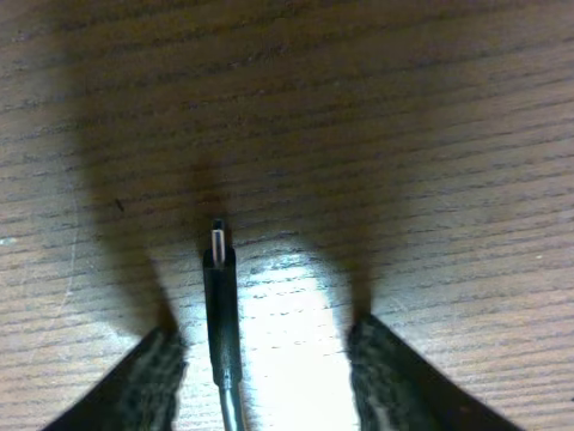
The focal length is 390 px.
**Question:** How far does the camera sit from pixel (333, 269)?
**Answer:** 3.5 inches

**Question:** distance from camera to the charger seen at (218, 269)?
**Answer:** 3.1 inches

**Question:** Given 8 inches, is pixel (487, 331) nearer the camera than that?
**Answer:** Yes

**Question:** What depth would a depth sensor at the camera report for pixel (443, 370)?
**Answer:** 4.2 inches

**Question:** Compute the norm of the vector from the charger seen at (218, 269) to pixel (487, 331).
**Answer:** 2.8 inches

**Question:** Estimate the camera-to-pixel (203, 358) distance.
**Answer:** 3.9 inches

